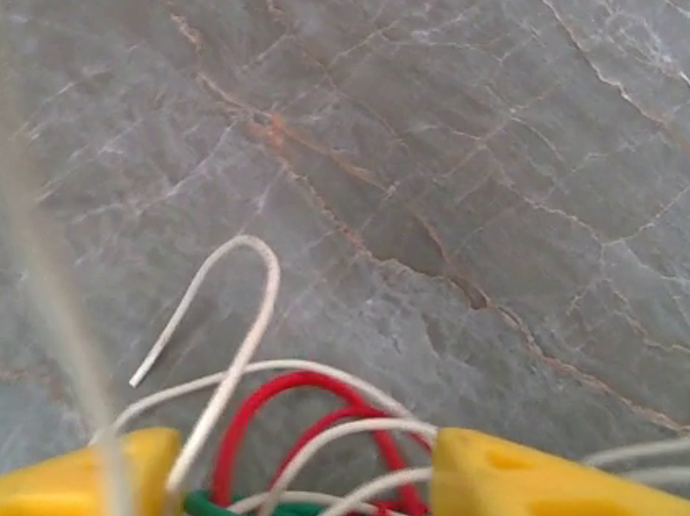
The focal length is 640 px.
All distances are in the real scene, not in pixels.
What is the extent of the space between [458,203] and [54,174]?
10.2cm

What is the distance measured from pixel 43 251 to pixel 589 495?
0.410 feet

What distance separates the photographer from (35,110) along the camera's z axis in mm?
161

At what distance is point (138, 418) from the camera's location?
0.444 feet

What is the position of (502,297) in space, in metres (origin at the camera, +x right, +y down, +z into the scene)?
(0.037, 0.009, 0.157)

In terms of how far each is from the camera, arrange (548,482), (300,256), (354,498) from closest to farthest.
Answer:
(548,482)
(354,498)
(300,256)

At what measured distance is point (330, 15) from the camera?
0.186 m

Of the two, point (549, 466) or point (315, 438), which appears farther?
point (315, 438)

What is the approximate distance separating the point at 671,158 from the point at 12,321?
17.4 cm

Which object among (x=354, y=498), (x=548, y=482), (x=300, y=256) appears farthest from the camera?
(x=300, y=256)

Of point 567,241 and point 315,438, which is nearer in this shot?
point 315,438

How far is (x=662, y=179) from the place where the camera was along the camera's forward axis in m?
0.177

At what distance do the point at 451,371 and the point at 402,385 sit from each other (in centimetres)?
1.2

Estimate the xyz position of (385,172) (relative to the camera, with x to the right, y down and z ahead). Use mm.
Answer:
(10, -22, 167)

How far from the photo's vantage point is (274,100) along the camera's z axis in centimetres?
17.2

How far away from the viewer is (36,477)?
7.4 centimetres

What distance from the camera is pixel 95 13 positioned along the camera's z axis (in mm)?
176

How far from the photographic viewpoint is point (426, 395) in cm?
14.5

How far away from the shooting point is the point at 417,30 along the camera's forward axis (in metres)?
0.188

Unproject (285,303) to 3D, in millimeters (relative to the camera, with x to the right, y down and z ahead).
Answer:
(-14, 10, 150)

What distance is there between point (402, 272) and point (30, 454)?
0.297ft

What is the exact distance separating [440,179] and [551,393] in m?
0.059

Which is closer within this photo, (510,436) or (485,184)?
(510,436)
